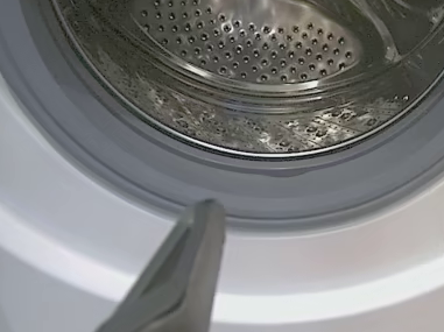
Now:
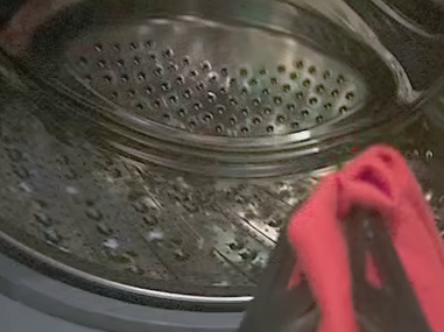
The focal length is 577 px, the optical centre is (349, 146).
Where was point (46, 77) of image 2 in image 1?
[115, 22]
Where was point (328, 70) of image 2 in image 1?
[332, 32]
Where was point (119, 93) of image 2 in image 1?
[169, 41]
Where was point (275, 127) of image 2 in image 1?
[288, 77]
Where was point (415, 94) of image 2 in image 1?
[399, 57]
